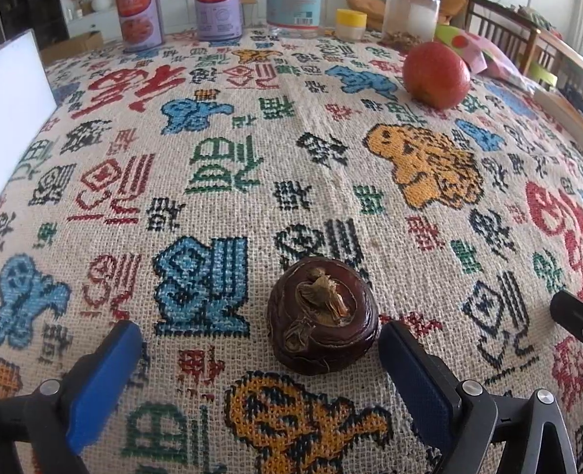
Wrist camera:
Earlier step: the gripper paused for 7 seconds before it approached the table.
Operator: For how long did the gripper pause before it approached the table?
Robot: 7 seconds
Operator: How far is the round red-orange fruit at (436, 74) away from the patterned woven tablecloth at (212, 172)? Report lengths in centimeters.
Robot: Approx. 20.9cm
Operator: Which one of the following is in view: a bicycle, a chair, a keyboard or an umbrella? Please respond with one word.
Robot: Chair
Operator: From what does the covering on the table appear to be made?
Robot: Woven fabric
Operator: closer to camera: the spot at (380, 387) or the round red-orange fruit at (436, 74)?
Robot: The spot at (380, 387)
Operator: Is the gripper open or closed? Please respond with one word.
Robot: Open
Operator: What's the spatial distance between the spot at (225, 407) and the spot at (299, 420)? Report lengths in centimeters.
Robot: Approx. 2.7cm
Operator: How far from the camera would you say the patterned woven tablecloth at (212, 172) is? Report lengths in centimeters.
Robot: Approx. 16.8cm
